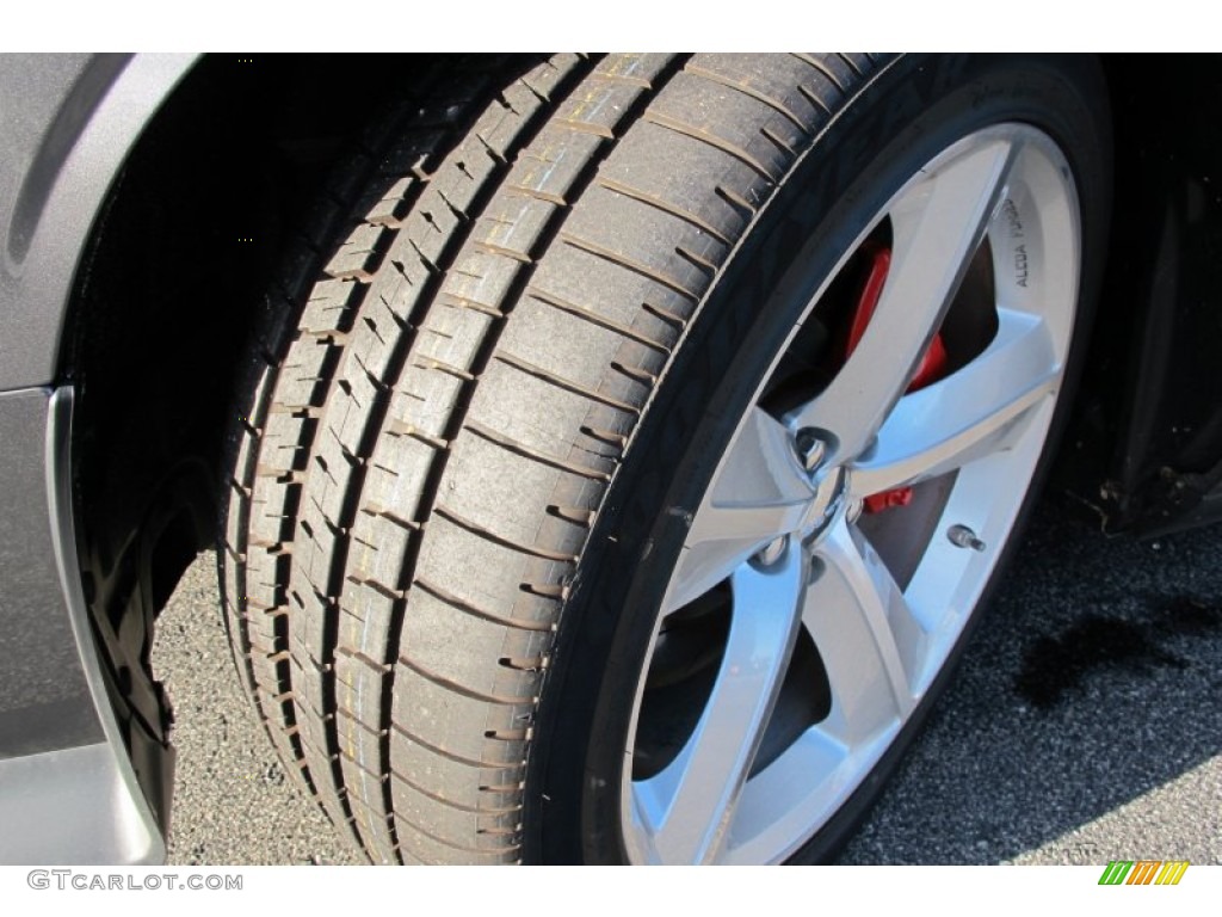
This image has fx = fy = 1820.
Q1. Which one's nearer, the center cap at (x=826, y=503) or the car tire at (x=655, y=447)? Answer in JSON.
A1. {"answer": "car tire"}

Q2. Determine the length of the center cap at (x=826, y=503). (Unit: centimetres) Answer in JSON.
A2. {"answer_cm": 6}

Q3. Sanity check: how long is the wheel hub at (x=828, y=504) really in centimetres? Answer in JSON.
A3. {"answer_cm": 58}

